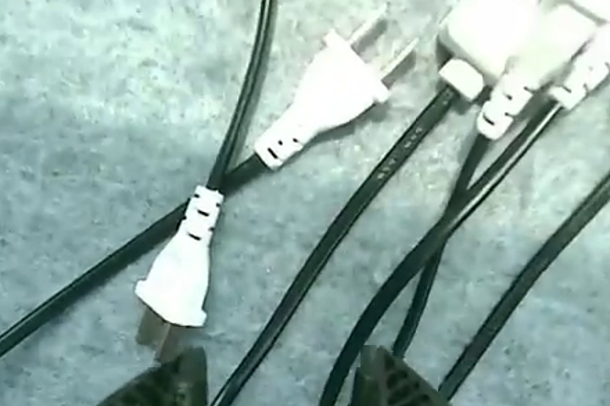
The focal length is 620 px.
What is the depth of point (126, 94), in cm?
18.4
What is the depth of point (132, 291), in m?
0.198
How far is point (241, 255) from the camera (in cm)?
19.3
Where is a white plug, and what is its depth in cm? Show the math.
Pixel: (341, 86)
Opposite edges: (304, 76), (361, 113)
Size in pixels = √((361 - 304)² + (113 - 76)²) = 68 px
Actual size ≈ 1.9 cm
Depth = focal length × actual size / size in pixels = 620 × 1.9 / 68 = 17.3 cm
